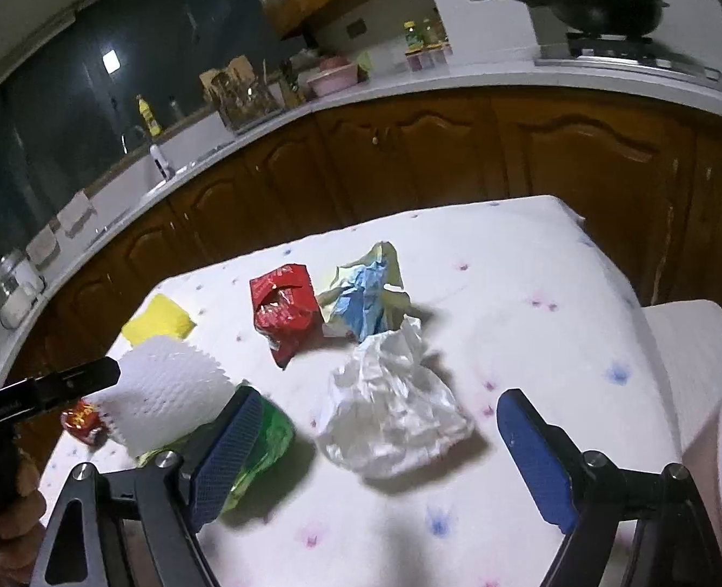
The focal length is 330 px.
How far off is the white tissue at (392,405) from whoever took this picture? about 155 millimeters
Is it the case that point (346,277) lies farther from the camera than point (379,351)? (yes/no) yes
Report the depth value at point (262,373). about 273 millimeters
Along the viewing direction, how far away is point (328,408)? about 162 millimeters
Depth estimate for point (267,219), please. about 1346 millimeters
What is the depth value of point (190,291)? about 467 millimeters
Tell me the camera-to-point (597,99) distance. about 411 millimeters
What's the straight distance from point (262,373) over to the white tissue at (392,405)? about 155 millimeters
